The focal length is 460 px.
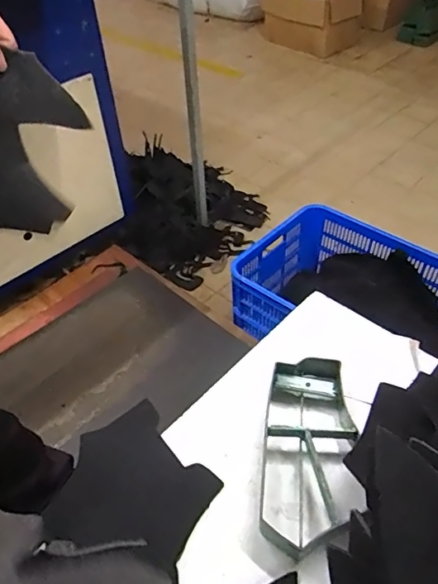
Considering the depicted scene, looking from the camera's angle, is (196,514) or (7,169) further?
(7,169)

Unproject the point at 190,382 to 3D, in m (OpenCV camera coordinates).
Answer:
(-0.071, 0.225, 1.153)

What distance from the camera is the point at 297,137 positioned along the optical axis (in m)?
2.406

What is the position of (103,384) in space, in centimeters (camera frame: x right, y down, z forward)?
(-29.5, 23.5, 118.5)

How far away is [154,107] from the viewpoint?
2.762 m

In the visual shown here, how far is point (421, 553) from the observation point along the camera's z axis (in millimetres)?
213

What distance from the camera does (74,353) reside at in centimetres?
130.2

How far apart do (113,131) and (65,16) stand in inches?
13.93

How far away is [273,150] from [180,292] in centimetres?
129.8

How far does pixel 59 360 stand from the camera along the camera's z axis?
1294 mm

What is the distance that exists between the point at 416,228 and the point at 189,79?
3.396 feet

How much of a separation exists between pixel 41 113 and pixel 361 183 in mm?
1756

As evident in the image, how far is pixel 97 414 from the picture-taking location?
112.5cm

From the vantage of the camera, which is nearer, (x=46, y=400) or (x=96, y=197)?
(x=46, y=400)

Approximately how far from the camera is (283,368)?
0.452m

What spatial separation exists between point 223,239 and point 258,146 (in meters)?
0.932

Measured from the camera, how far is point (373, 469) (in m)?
0.244

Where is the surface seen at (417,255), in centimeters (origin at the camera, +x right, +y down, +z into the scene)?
(52.9, -9.8, 123.4)

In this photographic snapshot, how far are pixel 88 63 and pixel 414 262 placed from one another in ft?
3.548

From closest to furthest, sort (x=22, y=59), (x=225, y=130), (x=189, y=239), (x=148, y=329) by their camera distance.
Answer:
(x=22, y=59) → (x=148, y=329) → (x=189, y=239) → (x=225, y=130)

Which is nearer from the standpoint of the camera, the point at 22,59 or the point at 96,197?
the point at 22,59

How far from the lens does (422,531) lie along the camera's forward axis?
0.712 ft

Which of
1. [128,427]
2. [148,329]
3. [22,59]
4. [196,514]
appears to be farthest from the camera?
[148,329]
